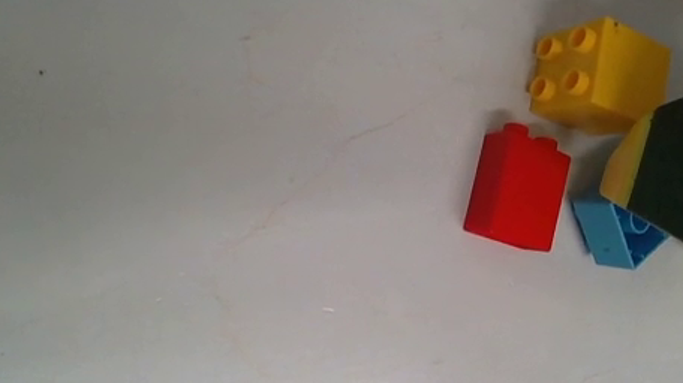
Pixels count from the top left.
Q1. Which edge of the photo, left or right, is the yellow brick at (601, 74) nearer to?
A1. Right

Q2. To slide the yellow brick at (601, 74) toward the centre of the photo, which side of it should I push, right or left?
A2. Right

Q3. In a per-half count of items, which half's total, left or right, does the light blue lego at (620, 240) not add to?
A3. Left

